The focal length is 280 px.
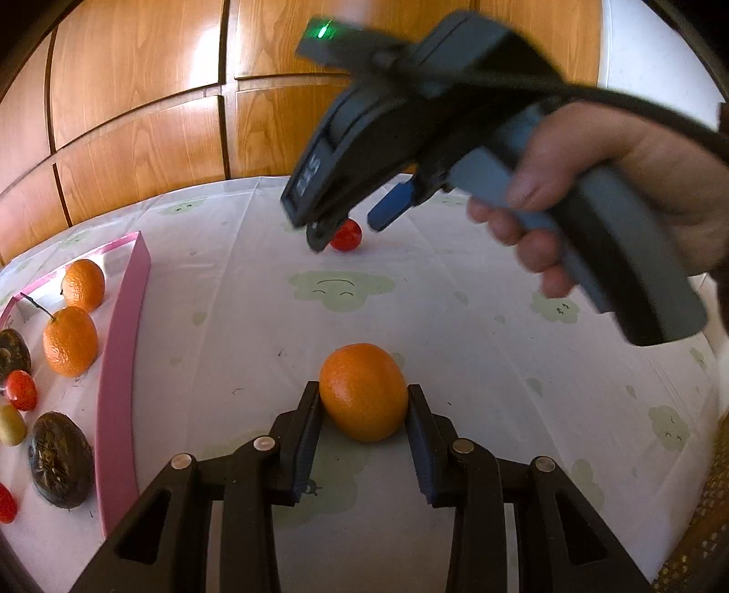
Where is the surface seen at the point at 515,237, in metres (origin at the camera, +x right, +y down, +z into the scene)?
(0.059, -0.031, 0.093)

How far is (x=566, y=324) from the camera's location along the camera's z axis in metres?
0.177

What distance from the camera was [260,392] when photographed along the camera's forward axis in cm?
12.1

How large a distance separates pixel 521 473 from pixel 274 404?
0.102 meters

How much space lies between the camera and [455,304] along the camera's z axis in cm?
18.1

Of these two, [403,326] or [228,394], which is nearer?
[228,394]

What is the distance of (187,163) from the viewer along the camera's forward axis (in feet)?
1.078

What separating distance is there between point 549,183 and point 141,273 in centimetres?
23.8

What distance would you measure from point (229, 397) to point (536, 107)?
168 millimetres

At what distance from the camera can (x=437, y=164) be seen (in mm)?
85

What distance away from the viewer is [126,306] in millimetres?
121

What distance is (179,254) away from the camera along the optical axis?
19.9cm

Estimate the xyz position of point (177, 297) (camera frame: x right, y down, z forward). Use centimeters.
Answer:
(-12.7, -1.4, 16.1)

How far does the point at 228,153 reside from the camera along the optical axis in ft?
1.130

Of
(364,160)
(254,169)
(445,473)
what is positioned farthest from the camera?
(254,169)

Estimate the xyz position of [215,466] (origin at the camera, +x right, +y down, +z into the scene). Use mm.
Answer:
(-44, 45, 67)

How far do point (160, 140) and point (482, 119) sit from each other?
47.0cm

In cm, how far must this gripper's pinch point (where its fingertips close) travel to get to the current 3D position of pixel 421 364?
3.5

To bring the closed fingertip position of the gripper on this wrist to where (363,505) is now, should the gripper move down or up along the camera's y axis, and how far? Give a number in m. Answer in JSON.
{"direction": "down", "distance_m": 0.036}

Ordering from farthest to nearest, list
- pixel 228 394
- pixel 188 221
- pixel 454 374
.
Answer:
pixel 188 221
pixel 454 374
pixel 228 394

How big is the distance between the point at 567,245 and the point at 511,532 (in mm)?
114

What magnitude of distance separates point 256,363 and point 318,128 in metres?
0.111

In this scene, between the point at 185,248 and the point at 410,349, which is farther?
the point at 185,248

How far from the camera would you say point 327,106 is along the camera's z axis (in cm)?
32.8

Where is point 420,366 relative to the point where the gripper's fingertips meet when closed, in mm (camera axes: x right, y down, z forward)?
(30, -10, 11)

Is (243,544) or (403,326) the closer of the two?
(243,544)

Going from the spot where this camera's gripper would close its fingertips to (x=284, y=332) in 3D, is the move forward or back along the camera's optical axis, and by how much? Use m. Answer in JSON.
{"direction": "forward", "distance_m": 0.020}
